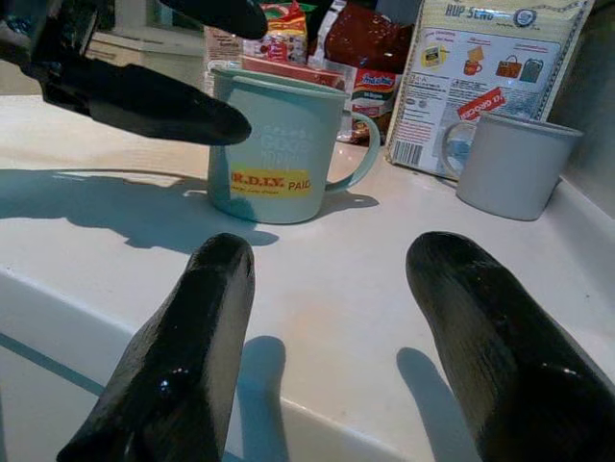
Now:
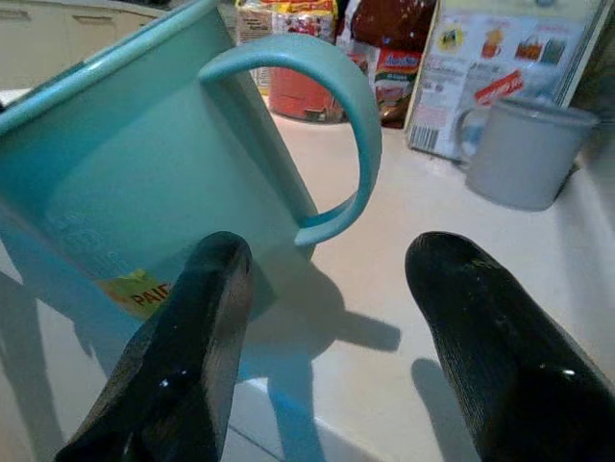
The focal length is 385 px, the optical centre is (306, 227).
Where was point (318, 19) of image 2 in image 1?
[291, 38]
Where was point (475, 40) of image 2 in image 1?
[457, 58]
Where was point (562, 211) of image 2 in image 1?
[553, 220]
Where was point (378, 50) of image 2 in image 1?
[354, 69]
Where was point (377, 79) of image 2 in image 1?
[353, 97]
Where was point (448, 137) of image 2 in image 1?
[432, 152]
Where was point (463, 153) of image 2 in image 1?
[449, 168]
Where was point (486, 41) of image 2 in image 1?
[468, 59]
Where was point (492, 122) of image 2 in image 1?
[482, 134]
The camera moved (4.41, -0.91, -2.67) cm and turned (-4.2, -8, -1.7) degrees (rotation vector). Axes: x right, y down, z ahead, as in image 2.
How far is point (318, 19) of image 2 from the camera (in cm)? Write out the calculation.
In image 1: (291, 38)
Lens distortion: small
Corrected for the turn = (291, 38) rotated by (4.2, 8, 1.7) degrees = (352, 1)
Disparity in x = 352 - 318 = 34 px
Pixels from centre = 352 - 306 = 46 px
Depth = (focal length * move right - pixels from centre * move ahead) / disparity = (385 * 4.41 - 46 * (-2.67)) / 34 = (1697.85 - (-122.82)) / 34 = 1820.67 / 34 = 53.5 cm
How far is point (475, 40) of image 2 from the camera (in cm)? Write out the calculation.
In image 1: (457, 58)
Lens distortion: small
Corrected for the turn = (457, 58) rotated by (4.2, 8, 1.7) degrees = (536, 15)
Disparity in x = 536 - 475 = 61 px
Pixels from centre = 536 - 306 = 230 px
Depth = (focal length * move right - pixels from centre * move ahead) / disparity = (385 * 4.41 - 230 * (-2.67)) / 61 = (1697.85 - (-614.1)) / 61 = 2311.95 / 61 = 37.9 cm
